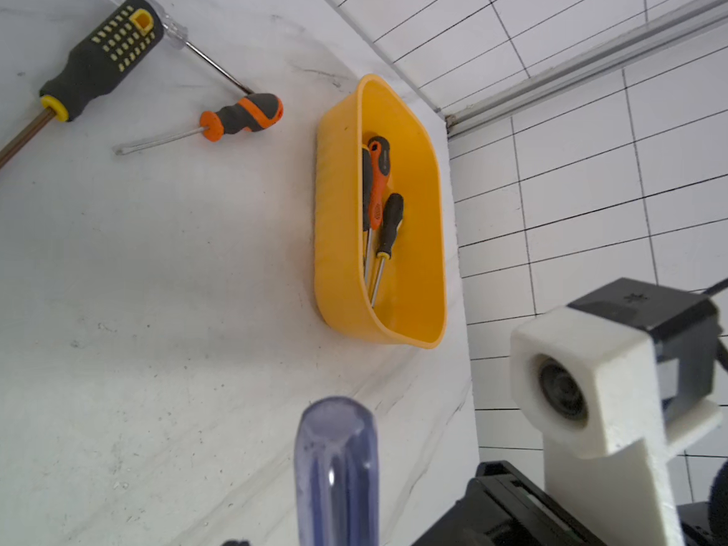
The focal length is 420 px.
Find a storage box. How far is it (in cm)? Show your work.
Location: (336, 245)
Endpoints: (379, 343), (383, 79)
Span in pixels = sqrt((383 - 379)^2 + (343 - 79)^2) = 264 px
Real span: about 24.5 cm
Distance = focal length * real span / span in pixels = 420 * 24.5 / 264 = 39.0 cm
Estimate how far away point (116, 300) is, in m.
0.251
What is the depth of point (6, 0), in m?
0.224
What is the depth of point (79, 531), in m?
0.219
